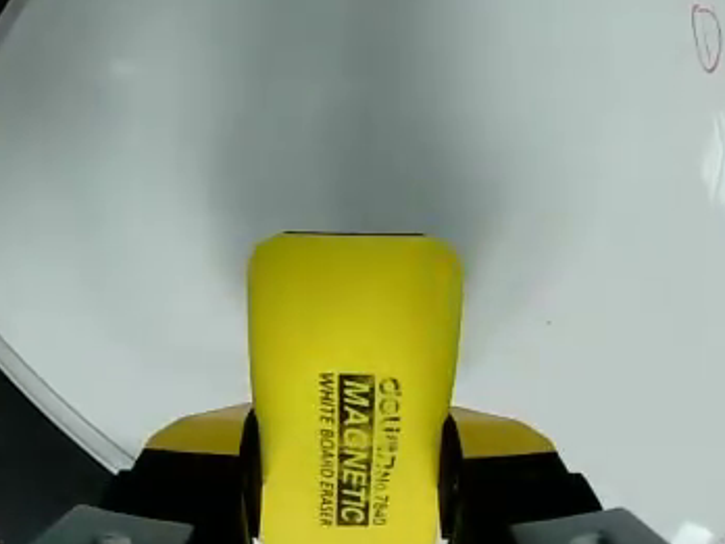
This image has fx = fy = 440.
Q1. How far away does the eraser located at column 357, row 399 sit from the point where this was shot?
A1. Its depth is about 0.091 m.

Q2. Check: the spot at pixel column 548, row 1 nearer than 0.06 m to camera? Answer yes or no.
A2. no

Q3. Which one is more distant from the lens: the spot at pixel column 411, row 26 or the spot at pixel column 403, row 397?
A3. The farther one is the spot at pixel column 411, row 26.

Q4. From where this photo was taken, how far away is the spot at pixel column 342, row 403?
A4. Roughly 0.091 m from the viewpoint.

